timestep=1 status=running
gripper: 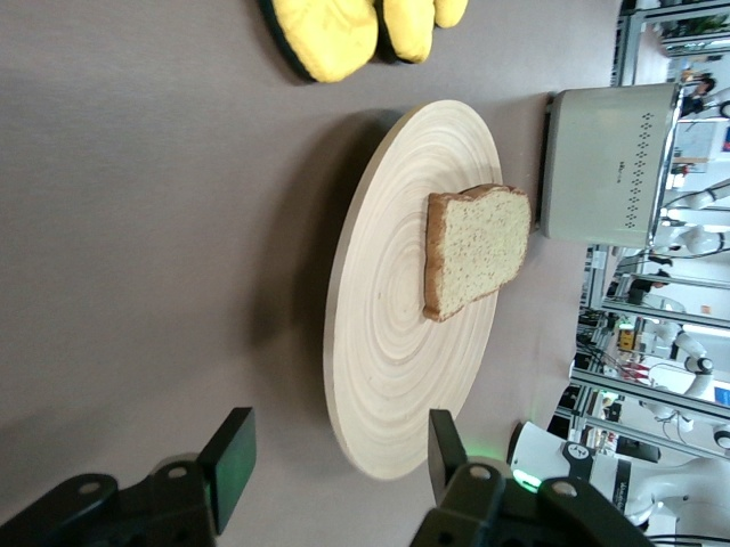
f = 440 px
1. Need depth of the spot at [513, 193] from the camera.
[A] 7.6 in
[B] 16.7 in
B
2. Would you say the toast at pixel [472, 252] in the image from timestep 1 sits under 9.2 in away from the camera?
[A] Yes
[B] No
B
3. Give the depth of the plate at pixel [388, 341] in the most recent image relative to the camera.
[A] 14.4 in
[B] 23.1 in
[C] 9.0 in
A
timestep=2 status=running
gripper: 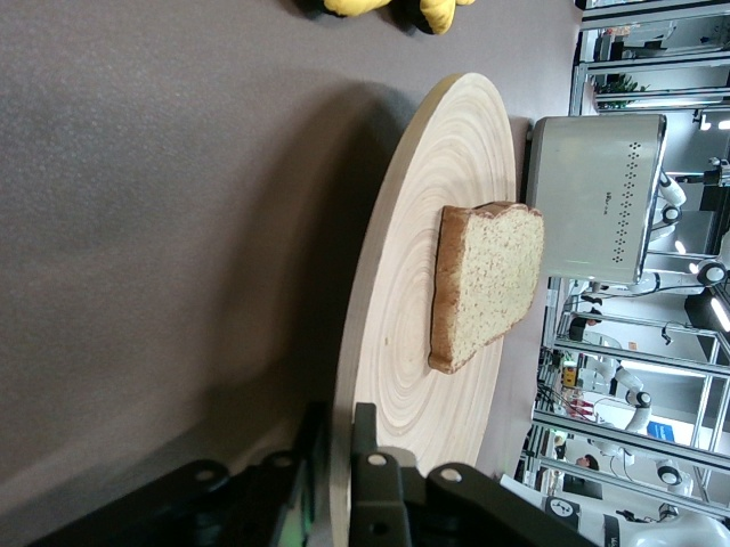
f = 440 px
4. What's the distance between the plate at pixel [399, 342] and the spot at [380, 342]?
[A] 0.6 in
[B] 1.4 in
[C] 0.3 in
B
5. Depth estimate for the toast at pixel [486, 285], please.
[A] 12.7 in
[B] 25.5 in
A
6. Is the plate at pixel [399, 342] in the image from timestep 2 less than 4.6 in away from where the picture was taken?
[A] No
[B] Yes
A
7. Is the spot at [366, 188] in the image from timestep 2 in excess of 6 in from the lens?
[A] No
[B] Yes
B
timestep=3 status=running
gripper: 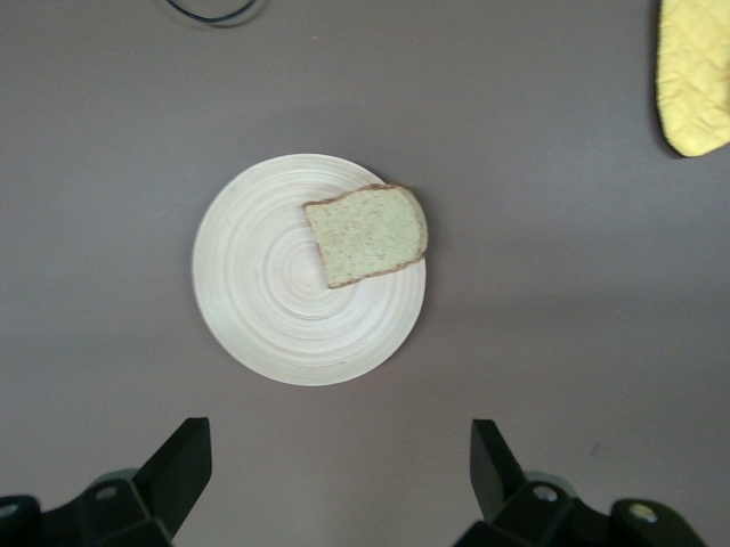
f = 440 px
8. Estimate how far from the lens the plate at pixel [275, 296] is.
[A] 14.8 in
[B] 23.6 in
B
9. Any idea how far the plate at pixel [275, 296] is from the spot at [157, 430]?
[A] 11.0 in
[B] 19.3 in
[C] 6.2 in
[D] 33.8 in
A
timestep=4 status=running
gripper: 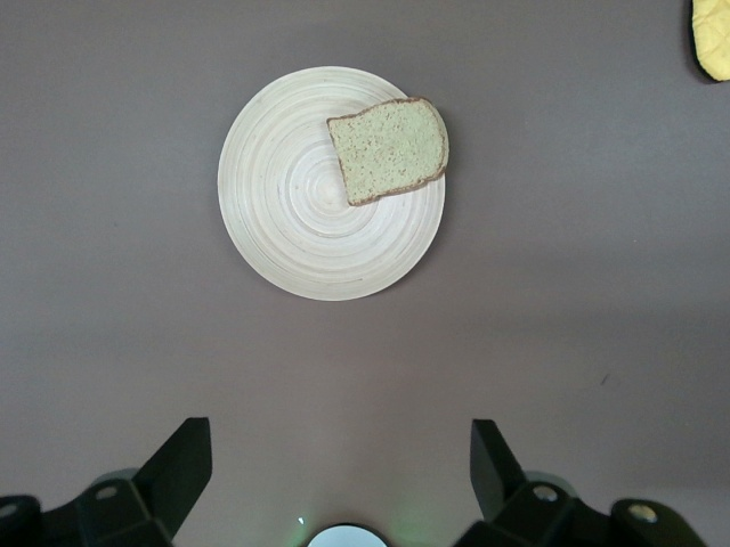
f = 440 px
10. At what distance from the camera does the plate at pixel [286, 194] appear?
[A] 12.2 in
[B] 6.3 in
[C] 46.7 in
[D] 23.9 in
D
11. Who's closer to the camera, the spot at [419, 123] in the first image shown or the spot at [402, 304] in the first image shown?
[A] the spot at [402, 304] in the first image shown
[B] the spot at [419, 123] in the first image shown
B
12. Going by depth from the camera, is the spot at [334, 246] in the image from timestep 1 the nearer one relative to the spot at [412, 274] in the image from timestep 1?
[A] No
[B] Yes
B
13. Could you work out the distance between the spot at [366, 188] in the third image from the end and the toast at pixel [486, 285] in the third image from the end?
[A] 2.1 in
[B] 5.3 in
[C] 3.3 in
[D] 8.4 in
B
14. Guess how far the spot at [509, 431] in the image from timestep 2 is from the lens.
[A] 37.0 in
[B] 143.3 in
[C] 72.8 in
A
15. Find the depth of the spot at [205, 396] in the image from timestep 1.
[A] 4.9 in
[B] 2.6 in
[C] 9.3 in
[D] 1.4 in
C
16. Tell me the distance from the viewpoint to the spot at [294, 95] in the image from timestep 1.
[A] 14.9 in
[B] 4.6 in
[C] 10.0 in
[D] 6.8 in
C
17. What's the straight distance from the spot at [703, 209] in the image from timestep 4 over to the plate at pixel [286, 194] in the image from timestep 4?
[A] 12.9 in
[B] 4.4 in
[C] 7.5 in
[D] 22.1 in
D
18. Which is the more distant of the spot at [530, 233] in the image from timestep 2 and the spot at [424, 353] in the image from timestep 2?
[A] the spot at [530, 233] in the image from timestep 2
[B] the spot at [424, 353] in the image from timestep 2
A
